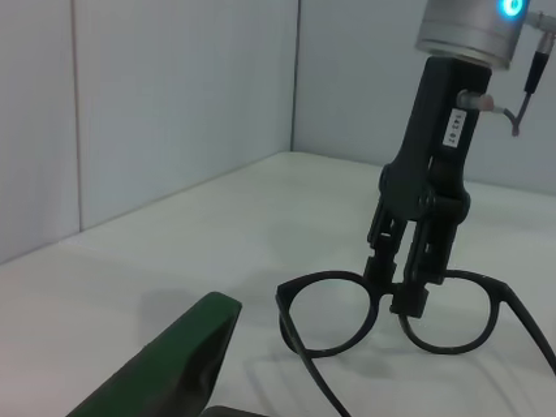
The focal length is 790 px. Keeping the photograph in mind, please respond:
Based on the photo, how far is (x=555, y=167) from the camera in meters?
0.849

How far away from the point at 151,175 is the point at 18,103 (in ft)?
0.592

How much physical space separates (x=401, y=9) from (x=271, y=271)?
40.6 centimetres

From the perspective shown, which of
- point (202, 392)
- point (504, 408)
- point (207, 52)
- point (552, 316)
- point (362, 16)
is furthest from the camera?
point (362, 16)

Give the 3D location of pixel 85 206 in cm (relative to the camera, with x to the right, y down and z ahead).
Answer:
(-15.8, -0.1, 65.6)

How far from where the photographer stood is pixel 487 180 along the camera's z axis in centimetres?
88.4

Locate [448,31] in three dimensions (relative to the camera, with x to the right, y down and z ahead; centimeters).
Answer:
(8.8, -9.1, 40.8)

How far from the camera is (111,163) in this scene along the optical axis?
2.212 ft

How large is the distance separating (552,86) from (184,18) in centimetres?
38.8

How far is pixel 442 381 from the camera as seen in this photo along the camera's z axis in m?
0.460

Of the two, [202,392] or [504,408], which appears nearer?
[202,392]

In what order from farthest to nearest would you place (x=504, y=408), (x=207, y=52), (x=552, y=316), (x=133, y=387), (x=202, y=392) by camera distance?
(x=207, y=52) > (x=552, y=316) > (x=504, y=408) > (x=202, y=392) > (x=133, y=387)

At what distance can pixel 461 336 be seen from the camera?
0.516 meters

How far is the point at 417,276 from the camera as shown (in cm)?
44.2

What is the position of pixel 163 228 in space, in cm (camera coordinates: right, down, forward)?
(-9.8, 1.7, 68.3)

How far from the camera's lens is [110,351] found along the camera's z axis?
18.74 inches

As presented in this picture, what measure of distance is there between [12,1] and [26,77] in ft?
0.173

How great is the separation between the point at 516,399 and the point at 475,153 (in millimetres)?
479

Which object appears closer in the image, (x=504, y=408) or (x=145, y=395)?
(x=145, y=395)

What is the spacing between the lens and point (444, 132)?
421 mm

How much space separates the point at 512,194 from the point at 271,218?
28.7 cm

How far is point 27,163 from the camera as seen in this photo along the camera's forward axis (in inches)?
23.19
